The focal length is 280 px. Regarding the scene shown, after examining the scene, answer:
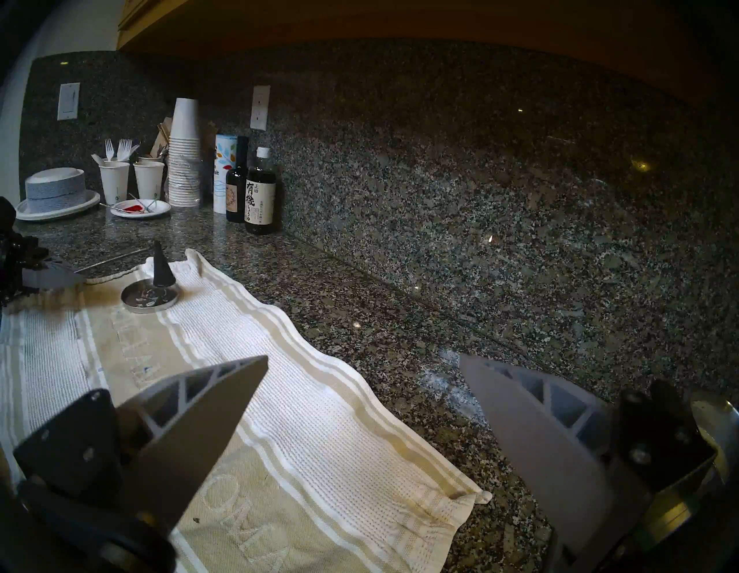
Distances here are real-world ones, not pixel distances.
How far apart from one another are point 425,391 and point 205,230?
60.1 cm

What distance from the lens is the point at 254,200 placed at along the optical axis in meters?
0.633

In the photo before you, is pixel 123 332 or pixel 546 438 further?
pixel 123 332

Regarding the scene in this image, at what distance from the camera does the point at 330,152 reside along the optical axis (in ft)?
1.901

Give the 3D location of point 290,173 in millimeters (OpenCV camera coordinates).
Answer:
(-180, -264, 663)

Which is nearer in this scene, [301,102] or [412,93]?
[412,93]

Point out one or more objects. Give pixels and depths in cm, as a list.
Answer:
- towel (327, 393): 29.0 cm

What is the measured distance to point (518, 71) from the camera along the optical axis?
349 millimetres

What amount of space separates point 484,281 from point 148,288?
53.2 cm

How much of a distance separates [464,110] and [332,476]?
1.662 ft

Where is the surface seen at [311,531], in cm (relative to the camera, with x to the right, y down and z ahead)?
(-4.0, 18.6, 18.3)

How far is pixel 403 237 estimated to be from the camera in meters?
0.532

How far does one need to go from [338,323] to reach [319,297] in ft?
0.251

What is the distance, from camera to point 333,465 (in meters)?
0.234

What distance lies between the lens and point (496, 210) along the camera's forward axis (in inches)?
16.68

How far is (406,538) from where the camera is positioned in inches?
7.28

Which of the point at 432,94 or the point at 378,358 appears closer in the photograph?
the point at 378,358

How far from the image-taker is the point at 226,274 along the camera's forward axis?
1.593 feet
